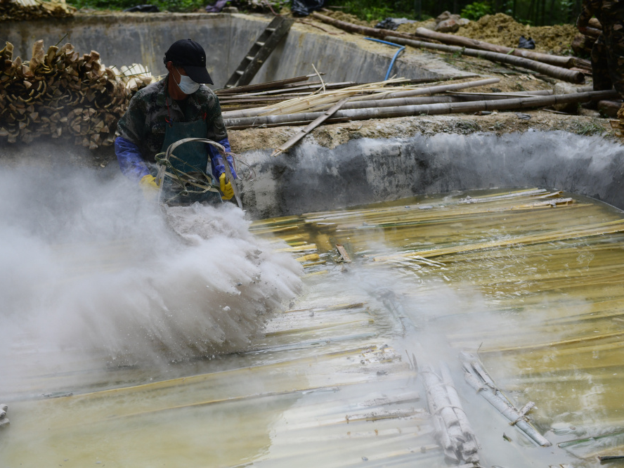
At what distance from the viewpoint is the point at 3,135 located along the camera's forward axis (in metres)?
4.49

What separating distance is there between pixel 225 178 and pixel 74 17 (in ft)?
30.6

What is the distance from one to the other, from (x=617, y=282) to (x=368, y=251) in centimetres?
188

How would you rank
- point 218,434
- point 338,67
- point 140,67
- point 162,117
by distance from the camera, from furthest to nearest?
point 338,67, point 140,67, point 162,117, point 218,434

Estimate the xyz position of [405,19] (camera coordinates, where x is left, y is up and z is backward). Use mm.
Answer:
(-2097, 4794, -11147)

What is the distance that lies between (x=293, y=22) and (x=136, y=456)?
10139mm

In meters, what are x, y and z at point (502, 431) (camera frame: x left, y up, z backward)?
(-0.94, -0.98, -2.46)

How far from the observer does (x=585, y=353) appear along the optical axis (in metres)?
2.95

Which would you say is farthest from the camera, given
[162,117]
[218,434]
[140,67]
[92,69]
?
[140,67]

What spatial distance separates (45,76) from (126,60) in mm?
7357

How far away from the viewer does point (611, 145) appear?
5.16 meters

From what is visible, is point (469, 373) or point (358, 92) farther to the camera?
point (358, 92)

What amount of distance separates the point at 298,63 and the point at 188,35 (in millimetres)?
3169

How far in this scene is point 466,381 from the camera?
9.06 feet

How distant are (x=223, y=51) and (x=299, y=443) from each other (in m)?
11.1

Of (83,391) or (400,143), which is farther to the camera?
(400,143)

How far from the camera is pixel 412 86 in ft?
21.6

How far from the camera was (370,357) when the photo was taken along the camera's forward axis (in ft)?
9.78

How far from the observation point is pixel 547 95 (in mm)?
6066

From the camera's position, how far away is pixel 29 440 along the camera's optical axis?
2483mm

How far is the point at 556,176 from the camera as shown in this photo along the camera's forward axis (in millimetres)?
5500

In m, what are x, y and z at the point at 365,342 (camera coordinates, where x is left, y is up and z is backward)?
(-0.33, -0.68, -3.13)
